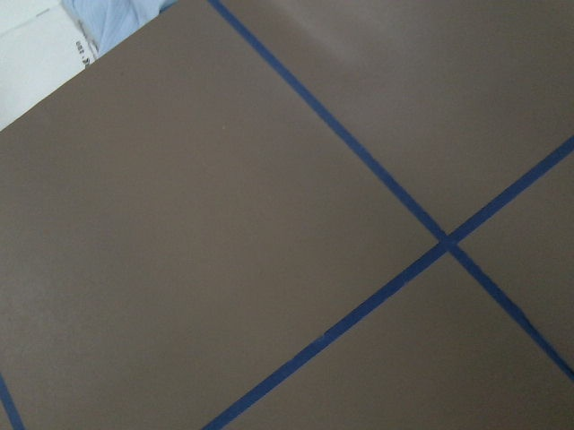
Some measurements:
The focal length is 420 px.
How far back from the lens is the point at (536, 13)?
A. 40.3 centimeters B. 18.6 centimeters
A

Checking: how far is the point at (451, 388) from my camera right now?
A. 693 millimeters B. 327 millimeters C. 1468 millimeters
B

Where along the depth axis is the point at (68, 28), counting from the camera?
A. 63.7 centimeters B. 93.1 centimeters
A

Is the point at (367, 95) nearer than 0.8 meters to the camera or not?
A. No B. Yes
B

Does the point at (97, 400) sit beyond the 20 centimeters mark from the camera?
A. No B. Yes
B

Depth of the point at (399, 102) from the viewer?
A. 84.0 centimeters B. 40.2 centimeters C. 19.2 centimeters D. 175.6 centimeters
B

